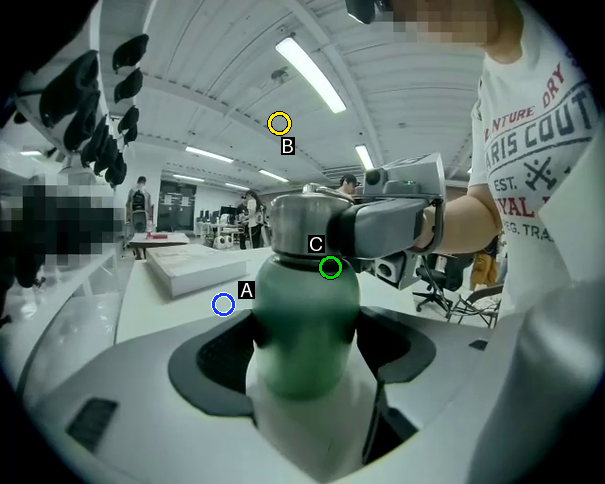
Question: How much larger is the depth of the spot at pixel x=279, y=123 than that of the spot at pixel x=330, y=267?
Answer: Approx. 224.2 cm

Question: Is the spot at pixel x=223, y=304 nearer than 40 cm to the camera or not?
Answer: Yes

